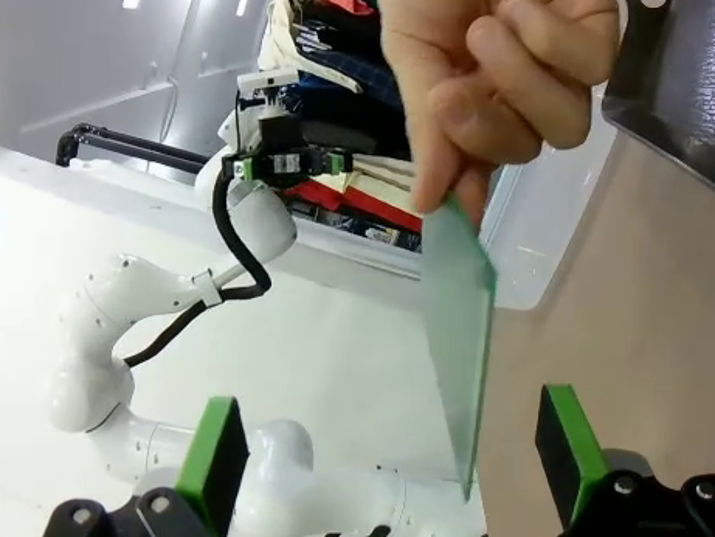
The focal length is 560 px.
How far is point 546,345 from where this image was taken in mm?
541

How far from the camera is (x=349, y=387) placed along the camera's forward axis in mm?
1967

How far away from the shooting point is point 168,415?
209.9 cm

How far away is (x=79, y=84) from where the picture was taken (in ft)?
8.574

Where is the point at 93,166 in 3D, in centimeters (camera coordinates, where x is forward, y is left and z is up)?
(208.4, 107.9, 40.3)

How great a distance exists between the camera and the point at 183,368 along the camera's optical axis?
79.09 inches

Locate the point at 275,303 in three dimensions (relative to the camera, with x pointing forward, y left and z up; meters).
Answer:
(1.881, 0.279, -0.119)

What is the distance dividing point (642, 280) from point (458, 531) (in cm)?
55.5

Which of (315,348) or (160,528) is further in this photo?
(315,348)

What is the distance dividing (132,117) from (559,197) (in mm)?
3547

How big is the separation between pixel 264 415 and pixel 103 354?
1.328 metres

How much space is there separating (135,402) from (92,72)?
1.793 meters

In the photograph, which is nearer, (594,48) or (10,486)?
(594,48)

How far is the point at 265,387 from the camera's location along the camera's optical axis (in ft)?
6.566

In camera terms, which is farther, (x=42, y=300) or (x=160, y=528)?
(x=42, y=300)

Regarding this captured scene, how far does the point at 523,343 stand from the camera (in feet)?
1.977

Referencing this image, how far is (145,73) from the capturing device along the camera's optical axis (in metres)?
3.405
